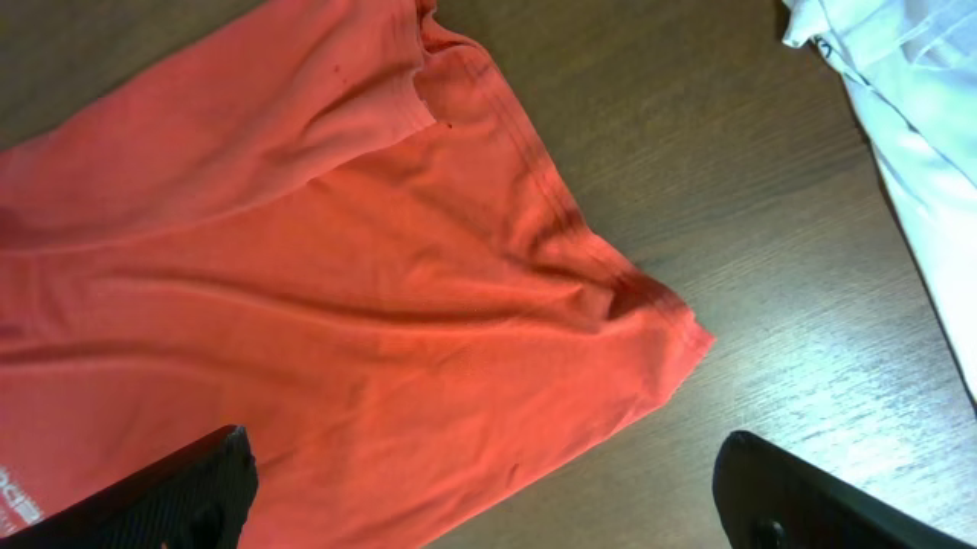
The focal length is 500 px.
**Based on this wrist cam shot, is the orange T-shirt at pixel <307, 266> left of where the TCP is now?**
Yes

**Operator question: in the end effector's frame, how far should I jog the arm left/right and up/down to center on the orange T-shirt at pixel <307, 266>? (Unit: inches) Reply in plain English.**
Go 5.0 in left and 2.7 in down.

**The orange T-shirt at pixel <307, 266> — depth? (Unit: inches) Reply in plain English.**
I'd say 13.7 in.

